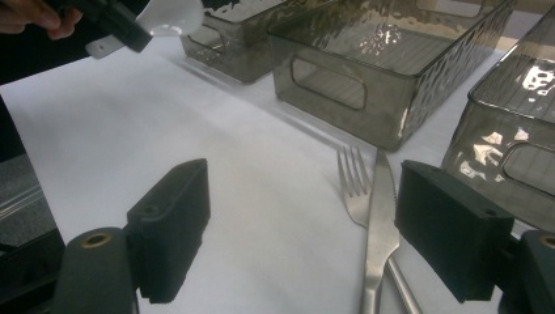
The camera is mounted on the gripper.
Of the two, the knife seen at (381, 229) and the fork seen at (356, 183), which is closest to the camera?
The nearer one is the knife.
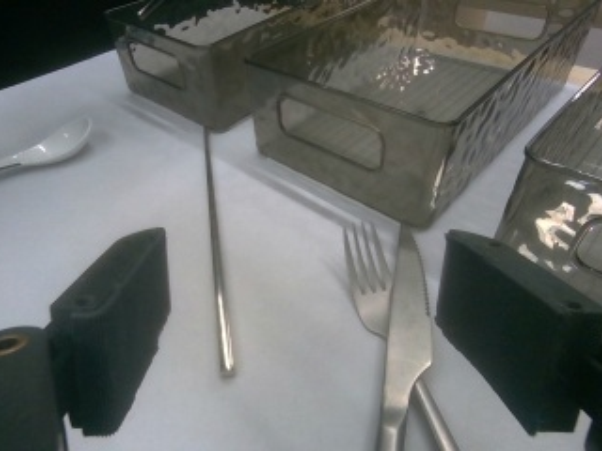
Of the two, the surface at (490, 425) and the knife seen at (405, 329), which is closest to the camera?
The nearer one is the surface at (490, 425).
